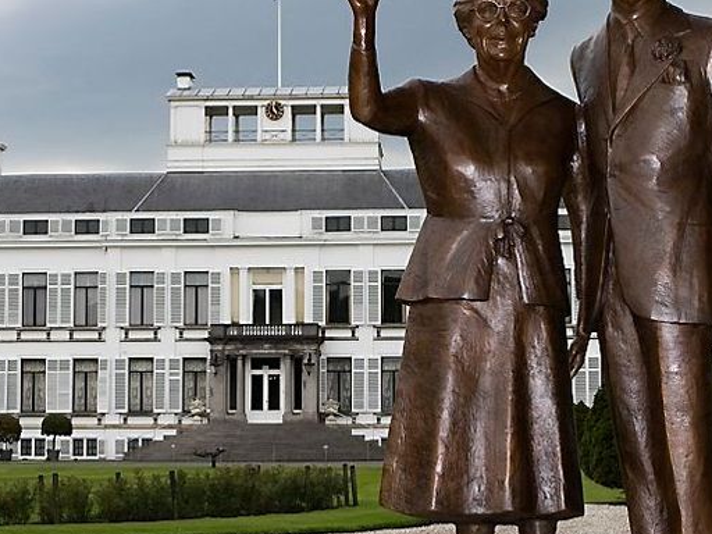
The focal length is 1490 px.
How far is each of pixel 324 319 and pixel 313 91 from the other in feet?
24.7

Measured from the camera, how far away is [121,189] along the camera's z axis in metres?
45.1

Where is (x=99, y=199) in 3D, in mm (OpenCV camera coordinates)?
(-7721, -2028, 44709)

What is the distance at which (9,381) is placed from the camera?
1686 inches

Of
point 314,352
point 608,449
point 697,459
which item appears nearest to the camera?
point 697,459

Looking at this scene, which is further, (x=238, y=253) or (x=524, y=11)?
(x=238, y=253)

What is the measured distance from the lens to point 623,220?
428 cm

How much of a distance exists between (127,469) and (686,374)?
93.7 feet

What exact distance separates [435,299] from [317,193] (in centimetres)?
3993

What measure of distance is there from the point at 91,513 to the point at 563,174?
1442 centimetres

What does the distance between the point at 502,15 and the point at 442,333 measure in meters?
0.97

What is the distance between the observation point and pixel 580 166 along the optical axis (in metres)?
4.55

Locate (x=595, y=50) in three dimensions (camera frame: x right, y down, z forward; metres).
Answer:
(0.73, -0.66, 4.54)

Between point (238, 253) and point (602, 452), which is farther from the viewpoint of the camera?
point (238, 253)

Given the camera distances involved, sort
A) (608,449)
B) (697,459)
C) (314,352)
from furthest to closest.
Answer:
1. (314,352)
2. (608,449)
3. (697,459)

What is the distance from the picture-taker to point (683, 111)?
4.26 metres

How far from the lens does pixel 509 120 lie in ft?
14.7

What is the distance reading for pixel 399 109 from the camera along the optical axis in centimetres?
450

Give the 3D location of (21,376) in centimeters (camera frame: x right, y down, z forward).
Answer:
(-968, 316, 4287)

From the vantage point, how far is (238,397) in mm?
41645

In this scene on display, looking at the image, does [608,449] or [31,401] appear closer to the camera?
[608,449]

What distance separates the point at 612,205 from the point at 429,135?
1.99 feet

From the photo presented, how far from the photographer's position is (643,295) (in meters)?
4.22
